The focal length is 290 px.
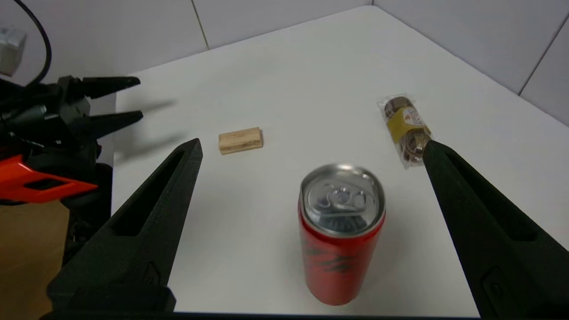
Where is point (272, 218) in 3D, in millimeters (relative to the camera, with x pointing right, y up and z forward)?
(-19, -70, 372)

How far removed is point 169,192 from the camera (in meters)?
0.094

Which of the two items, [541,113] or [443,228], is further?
[541,113]

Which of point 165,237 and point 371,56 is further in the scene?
point 371,56

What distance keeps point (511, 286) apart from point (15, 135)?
44.0 centimetres

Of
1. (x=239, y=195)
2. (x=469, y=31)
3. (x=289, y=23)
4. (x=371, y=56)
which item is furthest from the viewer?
(x=289, y=23)

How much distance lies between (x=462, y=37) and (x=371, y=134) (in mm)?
269

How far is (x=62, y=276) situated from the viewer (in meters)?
0.067

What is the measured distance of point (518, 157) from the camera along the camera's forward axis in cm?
41.0

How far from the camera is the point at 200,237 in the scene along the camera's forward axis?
14.11 inches

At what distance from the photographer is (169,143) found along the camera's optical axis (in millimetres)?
474

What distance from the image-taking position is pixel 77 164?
1.165ft

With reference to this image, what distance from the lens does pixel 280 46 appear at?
665mm

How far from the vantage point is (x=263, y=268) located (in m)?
0.329

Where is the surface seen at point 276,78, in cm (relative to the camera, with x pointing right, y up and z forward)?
(-2.1, 17.2, 57.9)

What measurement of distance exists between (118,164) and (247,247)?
0.853 ft

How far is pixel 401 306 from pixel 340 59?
0.480 metres

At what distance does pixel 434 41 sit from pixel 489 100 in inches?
7.18

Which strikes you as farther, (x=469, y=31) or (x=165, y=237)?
(x=469, y=31)

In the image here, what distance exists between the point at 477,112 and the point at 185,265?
1.632 ft

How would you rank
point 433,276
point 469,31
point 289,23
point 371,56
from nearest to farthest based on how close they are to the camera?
point 433,276 → point 469,31 → point 371,56 → point 289,23

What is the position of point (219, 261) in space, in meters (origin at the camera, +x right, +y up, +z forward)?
(-0.078, -0.113, 0.337)

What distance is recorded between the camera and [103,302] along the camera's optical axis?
0.061m
